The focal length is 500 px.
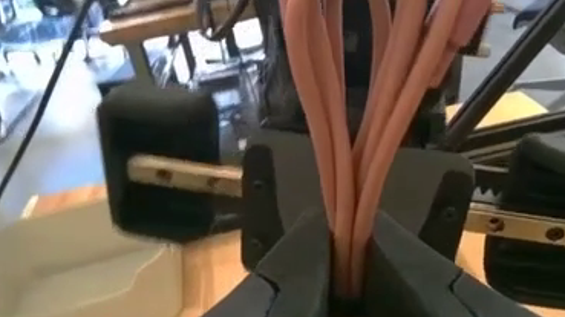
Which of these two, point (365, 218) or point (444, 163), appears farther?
point (444, 163)

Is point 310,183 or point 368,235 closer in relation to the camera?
point 368,235

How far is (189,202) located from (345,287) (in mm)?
121

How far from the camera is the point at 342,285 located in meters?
0.093

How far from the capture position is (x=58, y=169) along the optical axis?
2.770m

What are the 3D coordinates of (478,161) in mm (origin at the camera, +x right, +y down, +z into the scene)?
(234, 4, 583)

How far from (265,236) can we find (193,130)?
0.049 meters

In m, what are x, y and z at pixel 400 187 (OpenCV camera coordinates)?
(0.037, 0.009, 0.154)

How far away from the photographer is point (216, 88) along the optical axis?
2.634 metres

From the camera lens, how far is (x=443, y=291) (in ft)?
0.222

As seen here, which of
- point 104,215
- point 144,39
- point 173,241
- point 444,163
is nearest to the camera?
point 444,163

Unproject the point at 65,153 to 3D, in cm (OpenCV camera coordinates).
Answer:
(-125.5, -2.7, 290.5)

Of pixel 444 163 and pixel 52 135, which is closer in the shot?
pixel 444 163

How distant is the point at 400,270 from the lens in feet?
0.246

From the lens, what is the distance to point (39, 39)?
13.169 feet

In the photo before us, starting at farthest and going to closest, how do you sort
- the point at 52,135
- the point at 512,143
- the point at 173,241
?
the point at 52,135 > the point at 512,143 > the point at 173,241

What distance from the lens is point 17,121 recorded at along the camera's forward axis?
3.495 meters

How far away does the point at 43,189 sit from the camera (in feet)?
8.611

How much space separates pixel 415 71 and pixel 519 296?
0.135 metres

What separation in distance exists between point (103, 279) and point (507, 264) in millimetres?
473

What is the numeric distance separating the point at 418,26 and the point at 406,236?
0.037 meters

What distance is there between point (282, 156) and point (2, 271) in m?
0.486

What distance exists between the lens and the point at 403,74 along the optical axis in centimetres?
8.4
